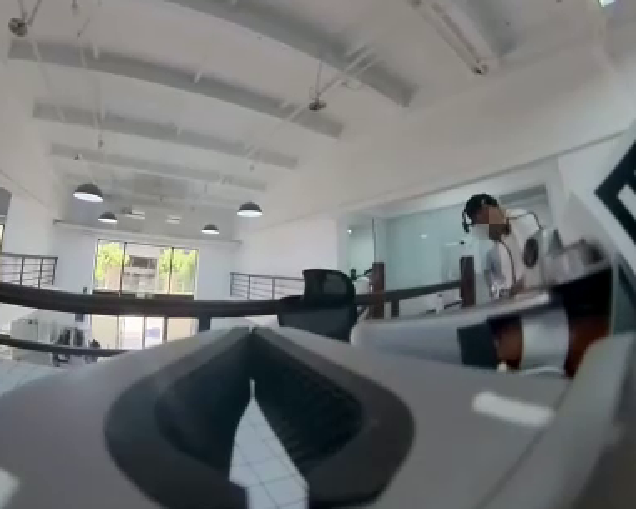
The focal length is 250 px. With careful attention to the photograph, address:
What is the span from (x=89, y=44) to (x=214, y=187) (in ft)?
14.302

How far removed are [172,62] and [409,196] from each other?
4.051 m

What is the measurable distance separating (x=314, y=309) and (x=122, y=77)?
379.9 cm

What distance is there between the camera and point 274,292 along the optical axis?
5660 mm

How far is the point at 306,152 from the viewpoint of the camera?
208.89 inches

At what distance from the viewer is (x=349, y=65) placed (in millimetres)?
2600

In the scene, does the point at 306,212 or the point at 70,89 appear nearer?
the point at 70,89

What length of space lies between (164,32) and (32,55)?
79.59 inches

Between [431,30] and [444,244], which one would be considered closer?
[431,30]

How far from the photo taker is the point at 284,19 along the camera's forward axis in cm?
201.8

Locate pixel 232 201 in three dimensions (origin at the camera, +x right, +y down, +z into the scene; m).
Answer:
(-2.207, -1.386, 6.248)

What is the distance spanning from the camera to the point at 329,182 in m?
5.003

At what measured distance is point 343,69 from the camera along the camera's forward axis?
2698mm

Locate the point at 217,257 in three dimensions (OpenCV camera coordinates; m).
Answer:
(-2.474, 0.141, 6.007)

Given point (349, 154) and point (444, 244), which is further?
point (444, 244)

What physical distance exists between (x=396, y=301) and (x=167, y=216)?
5738 mm

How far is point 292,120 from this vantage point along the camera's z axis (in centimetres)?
390.7

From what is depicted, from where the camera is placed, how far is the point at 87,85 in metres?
2.185

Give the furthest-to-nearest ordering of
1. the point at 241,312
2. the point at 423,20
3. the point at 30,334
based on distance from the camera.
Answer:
the point at 30,334
the point at 423,20
the point at 241,312

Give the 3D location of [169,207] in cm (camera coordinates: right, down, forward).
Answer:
(-373.8, -111.1, 555.5)

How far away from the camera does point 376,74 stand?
3.048m

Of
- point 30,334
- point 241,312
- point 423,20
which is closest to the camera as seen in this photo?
point 241,312

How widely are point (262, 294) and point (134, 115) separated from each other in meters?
4.660
